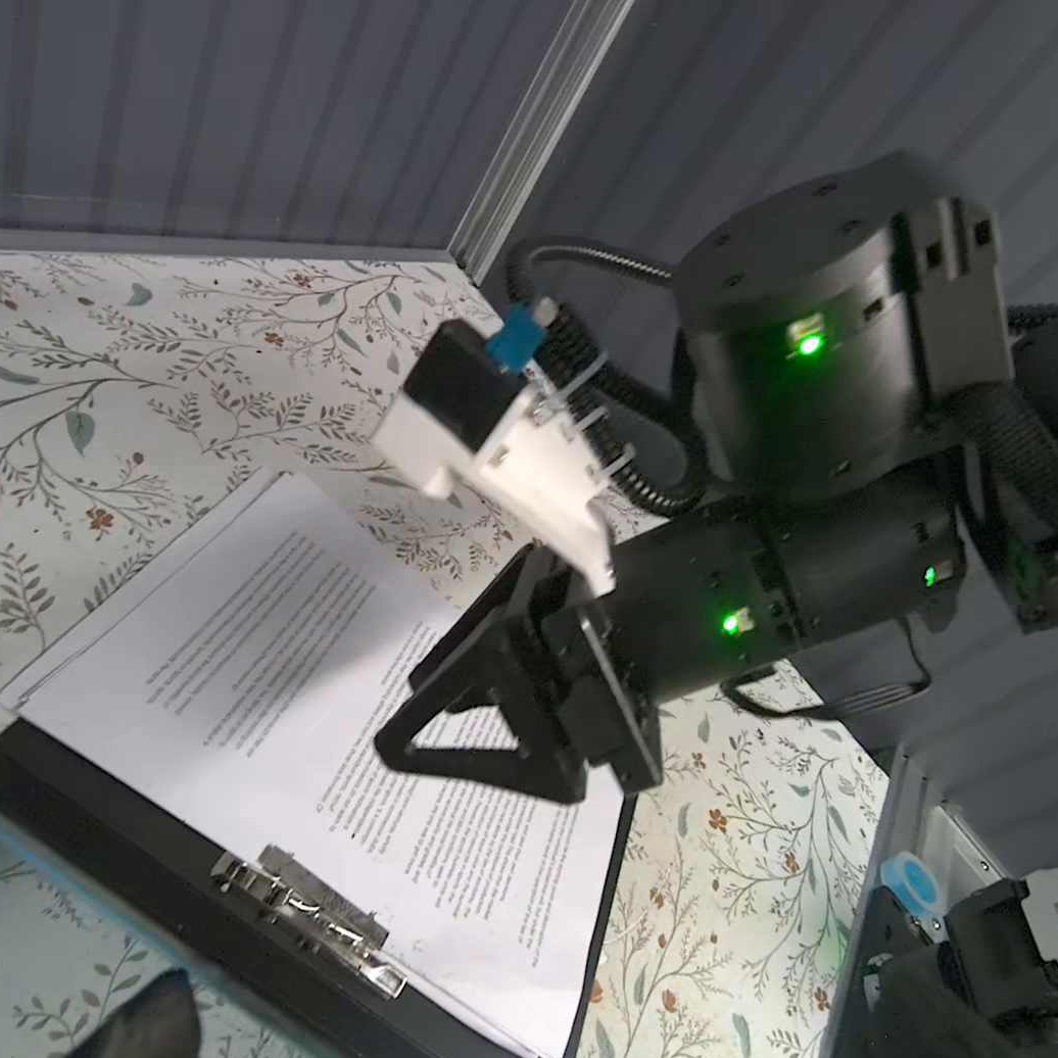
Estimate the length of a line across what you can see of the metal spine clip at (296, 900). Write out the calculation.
Actual size ≈ 10.0 cm
Edge pixels: (227, 853), (404, 974)
Size in the image = √((404 - 227)² + (974 - 853)²) = 214 px
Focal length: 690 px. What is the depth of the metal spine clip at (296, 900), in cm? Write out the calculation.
Distance = focal length · actual size / size in the image = 690 · 10.0 / 214 = 32.2 cm
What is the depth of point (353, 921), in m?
0.332
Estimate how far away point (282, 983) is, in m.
0.302
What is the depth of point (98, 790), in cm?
30.2
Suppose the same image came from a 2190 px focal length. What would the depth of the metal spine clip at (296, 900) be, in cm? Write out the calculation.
Distance = focal length · actual size / size in the image = 2190 · 10.0 / 214 = 102.3 cm
